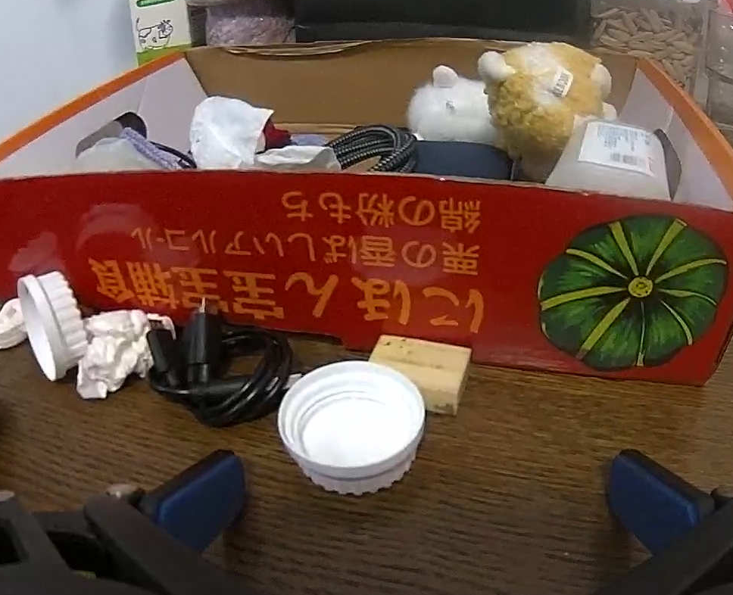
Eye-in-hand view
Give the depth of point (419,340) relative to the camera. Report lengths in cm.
That's 19.2 cm.
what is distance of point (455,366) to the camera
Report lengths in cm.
17.8 cm from the camera.
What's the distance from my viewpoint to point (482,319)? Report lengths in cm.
18.0 cm.
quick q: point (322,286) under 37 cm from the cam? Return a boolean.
true
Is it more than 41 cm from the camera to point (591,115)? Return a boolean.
false
